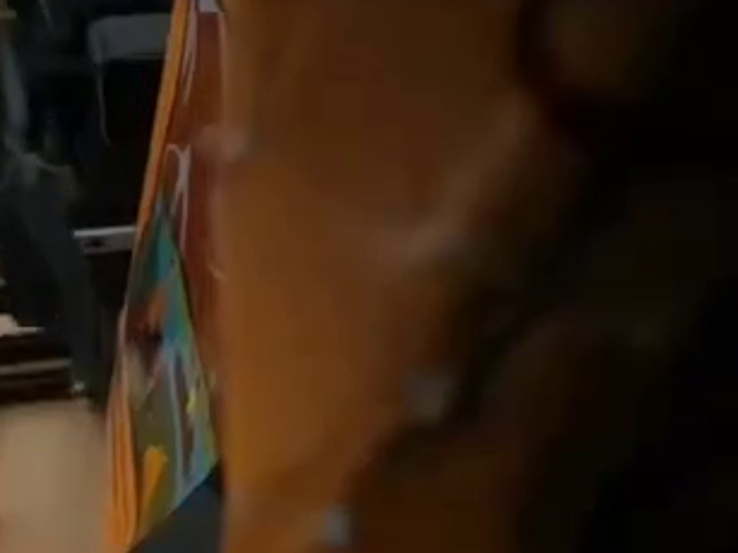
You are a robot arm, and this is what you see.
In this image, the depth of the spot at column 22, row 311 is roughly 11.8 inches.
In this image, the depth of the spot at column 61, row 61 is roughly 13.9 inches.
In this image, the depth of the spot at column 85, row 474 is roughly 21.8 inches.
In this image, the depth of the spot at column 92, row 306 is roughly 11.5 inches.
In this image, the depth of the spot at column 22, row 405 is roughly 24.3 inches.
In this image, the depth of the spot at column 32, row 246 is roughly 11.3 inches.
